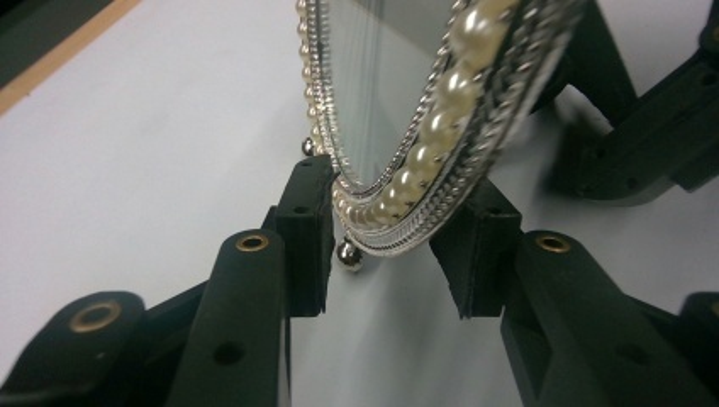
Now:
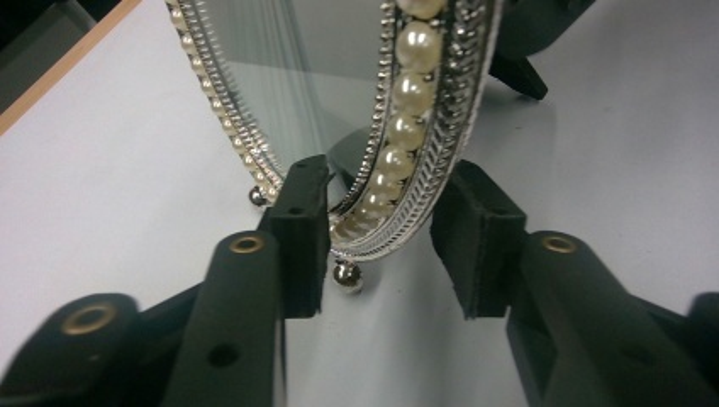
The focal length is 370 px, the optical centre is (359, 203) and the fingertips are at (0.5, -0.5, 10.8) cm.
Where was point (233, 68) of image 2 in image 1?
[330, 20]
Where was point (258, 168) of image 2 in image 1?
[316, 123]
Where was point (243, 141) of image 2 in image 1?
[313, 93]
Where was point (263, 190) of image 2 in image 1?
[314, 145]
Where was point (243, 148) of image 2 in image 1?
[312, 99]
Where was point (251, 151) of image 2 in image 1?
[317, 106]
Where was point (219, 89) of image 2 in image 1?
[311, 36]
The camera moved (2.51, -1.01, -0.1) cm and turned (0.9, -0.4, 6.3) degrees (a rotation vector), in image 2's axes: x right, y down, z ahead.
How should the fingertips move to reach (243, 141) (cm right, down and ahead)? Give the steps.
In image 1: (313, 93)
Lens distortion: small
Without the rotation = (313, 93) rotated by (-0.9, 0.4, -6.3) degrees = (304, 105)
Disparity in x = 304 - 243 = 61 px
Pixels from centre = 304 - 359 = -55 px
Depth = (focal length × move right - pixels from centre × move ahead) / disparity = (370 × 2.51 - (-55) × (-0.1)) / 61 = (928.7 - 5.5) / 61 = 923.2 / 61 = 15.1 cm
Right of the camera = (x - centre x) × depth / focal length = (243 - 359) × 15.1 / 370 = -4.7 cm
Down from the camera = (y - centre y) × depth / focal length = (141 - 203) × 15.1 / 370 = -2.5 cm
Offset = (right, down, depth) - fingertips = (-4.7, -2.5, 15.1) - (0.5, -0.5, 10.8) = (-5.2, -2.0, 4.3) cm
Between the fingers? no
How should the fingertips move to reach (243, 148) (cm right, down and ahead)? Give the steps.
In image 1: (312, 99)
Lens distortion: small
Without the rotation = (312, 99) rotated by (-0.9, 0.4, -6.3) degrees = (304, 111)
Disparity in x = 304 - 243 = 61 px
Pixels from centre = 304 - 359 = -55 px
Depth = (focal length × move right - pixels from centre × move ahead) / disparity = (370 × 2.51 - (-55) × (-0.1)) / 61 = (928.7 - 5.5) / 61 = 923.2 / 61 = 15.1 cm
Right of the camera = (x - centre x) × depth / focal length = (243 - 359) × 15.1 / 370 = -4.7 cm
Down from the camera = (y - centre y) × depth / focal length = (148 - 203) × 15.1 / 370 = -2.2 cm
Offset = (right, down, depth) - fingertips = (-4.7, -2.2, 15.1) - (0.5, -0.5, 10.8) = (-5.2, -1.7, 4.3) cm
Between the fingers? no
